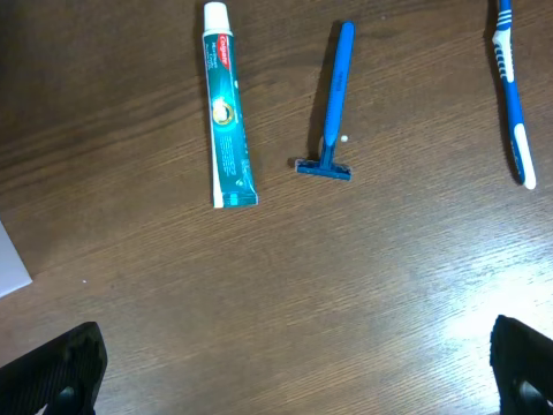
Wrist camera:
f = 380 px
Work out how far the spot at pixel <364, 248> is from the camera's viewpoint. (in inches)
Looks like 11.5 in.
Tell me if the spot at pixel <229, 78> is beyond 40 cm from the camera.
No.
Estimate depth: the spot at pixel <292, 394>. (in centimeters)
Roughly 30.2 cm from the viewpoint.
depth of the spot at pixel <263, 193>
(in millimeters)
292 mm.
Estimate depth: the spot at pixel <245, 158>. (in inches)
11.0 in or so.
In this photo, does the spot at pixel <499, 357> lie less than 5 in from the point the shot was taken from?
Yes.
